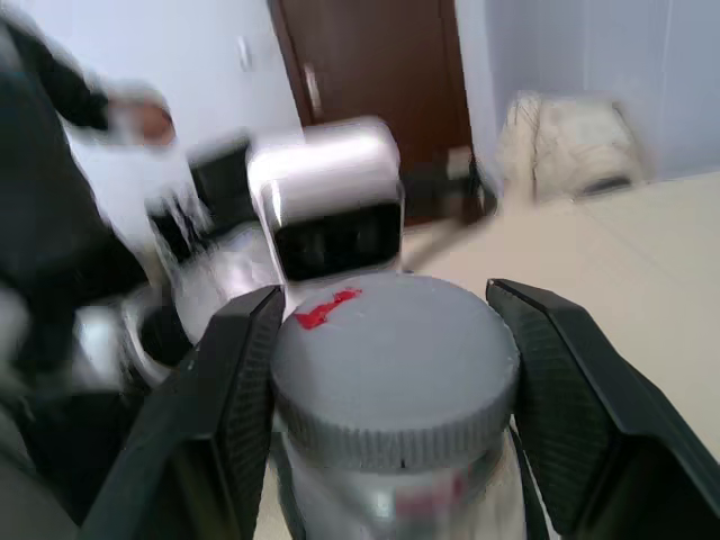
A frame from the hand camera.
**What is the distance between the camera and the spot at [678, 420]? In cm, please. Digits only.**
5.8

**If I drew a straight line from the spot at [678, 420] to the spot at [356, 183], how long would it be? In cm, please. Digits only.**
8.9

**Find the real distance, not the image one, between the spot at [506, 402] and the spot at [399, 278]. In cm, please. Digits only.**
3.7

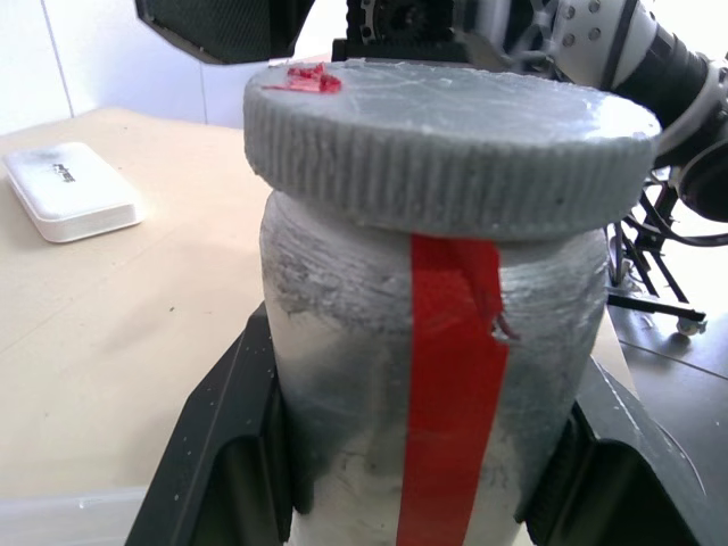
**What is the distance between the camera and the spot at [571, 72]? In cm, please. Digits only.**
22.1

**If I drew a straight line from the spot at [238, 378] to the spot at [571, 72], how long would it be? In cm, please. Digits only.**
22.9

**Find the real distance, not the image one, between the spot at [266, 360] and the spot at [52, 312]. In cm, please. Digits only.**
28.5

